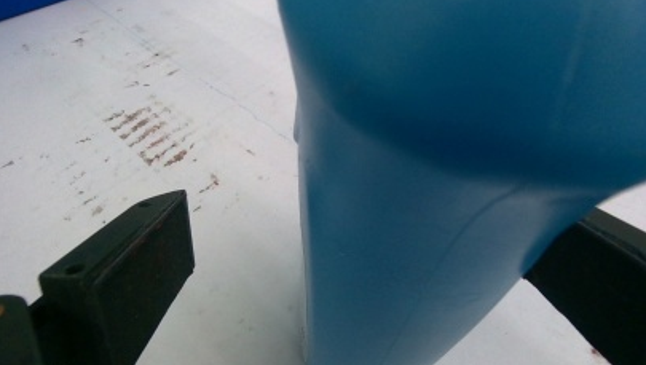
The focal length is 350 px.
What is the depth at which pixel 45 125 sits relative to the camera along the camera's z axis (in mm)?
240

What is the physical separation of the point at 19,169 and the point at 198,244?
13.2cm

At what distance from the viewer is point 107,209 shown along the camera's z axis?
200 mm

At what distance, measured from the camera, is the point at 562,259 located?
0.256 feet

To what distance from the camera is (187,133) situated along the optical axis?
241 mm

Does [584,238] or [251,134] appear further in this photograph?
[251,134]

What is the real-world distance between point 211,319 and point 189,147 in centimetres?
11.7

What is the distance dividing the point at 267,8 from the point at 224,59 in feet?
0.31

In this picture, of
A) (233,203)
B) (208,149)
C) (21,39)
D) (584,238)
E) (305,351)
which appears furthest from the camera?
(21,39)

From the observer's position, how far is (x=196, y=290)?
0.572ft

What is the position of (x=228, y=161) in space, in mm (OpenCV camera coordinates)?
(-61, -14, 226)

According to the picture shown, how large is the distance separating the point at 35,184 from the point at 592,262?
270 mm

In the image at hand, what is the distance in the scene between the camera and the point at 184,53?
298 mm

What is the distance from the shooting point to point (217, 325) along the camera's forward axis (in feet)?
0.54

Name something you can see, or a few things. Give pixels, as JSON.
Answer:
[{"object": "bottle", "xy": [429, 231]}]

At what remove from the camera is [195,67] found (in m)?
0.29

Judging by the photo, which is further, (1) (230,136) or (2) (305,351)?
(1) (230,136)

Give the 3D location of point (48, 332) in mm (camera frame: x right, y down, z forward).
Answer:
(-45, 24, 56)
